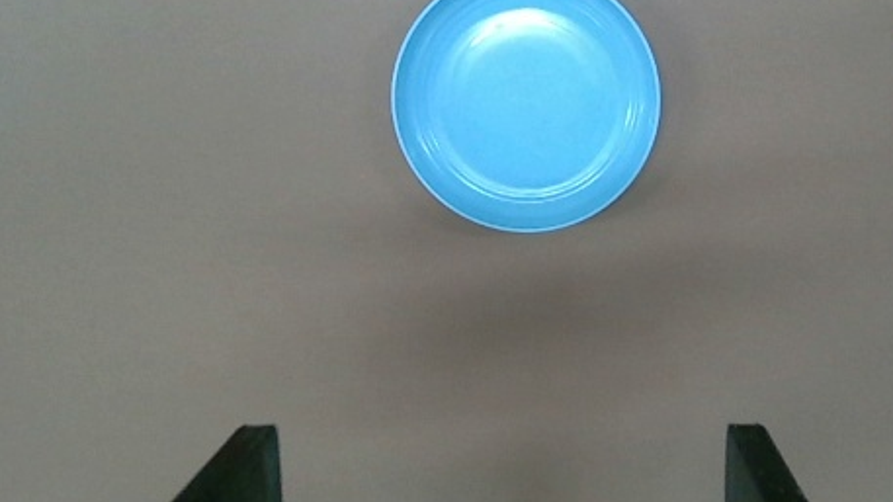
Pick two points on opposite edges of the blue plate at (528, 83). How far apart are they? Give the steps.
Actual size ≈ 19.6 cm
Edges: (393, 98), (659, 98)
Apparent size = 659 - 393 = 266 px
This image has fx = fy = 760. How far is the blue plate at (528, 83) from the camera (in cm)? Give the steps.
Distance from the camera = focal length · actual size / apparent size = 760 · 19.6 / 266 = 56.0 cm
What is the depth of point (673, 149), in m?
0.589
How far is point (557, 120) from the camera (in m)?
0.577
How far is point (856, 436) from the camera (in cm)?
63.5
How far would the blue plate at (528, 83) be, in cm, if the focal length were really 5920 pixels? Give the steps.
Distance from the camera = focal length · actual size / apparent size = 5920 · 19.6 / 266 = 436.2 cm
